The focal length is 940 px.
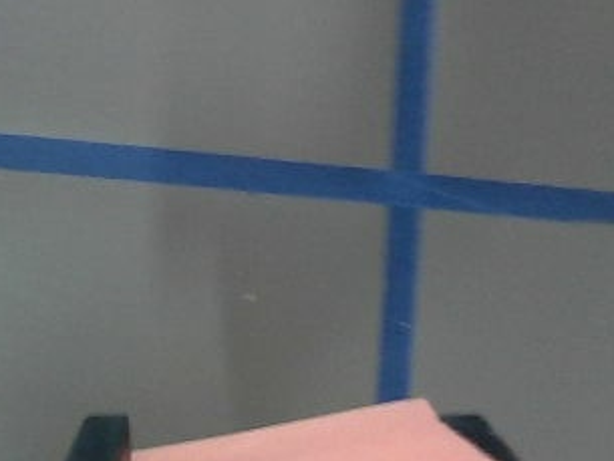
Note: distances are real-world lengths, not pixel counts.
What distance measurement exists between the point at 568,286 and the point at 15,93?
0.169 metres

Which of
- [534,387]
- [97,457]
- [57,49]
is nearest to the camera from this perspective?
[97,457]

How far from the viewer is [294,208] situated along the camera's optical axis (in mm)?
271

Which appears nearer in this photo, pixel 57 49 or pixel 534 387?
pixel 57 49

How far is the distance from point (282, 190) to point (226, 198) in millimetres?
16

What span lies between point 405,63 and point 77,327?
0.120 m

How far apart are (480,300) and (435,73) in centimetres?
6.7

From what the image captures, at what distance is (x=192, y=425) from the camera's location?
272 mm

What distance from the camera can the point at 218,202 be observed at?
0.268 m

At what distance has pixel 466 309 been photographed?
27.9cm

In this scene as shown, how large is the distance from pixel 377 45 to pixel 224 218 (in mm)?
65

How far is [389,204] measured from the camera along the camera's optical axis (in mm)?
275

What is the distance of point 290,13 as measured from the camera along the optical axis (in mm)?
267

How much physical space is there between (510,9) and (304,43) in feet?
0.193

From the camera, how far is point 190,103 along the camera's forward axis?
0.875 ft

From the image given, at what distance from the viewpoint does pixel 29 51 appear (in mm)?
261

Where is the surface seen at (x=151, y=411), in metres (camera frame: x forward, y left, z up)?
(0.270, 0.045, -0.053)

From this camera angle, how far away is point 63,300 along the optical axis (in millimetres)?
264

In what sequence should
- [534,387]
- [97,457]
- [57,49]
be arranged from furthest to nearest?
[534,387]
[57,49]
[97,457]

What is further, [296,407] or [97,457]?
[296,407]

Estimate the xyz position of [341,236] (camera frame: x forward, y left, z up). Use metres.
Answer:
(0.273, -0.010, -0.002)

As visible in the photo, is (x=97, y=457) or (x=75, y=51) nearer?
(x=97, y=457)

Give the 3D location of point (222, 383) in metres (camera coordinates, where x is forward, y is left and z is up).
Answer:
(0.271, 0.024, -0.044)
